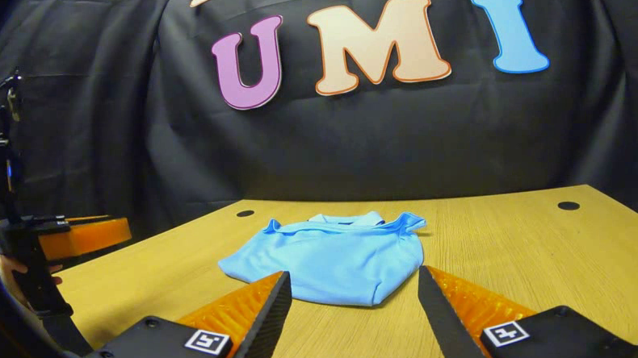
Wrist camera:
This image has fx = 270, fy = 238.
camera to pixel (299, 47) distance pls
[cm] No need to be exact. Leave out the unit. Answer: 66
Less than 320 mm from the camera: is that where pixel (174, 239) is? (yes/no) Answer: no
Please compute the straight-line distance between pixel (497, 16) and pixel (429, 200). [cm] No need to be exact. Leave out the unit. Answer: 62
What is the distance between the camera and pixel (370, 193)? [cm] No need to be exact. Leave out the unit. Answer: 71
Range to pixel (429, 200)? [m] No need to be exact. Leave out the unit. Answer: 0.62
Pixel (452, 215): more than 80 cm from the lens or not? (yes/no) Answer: no
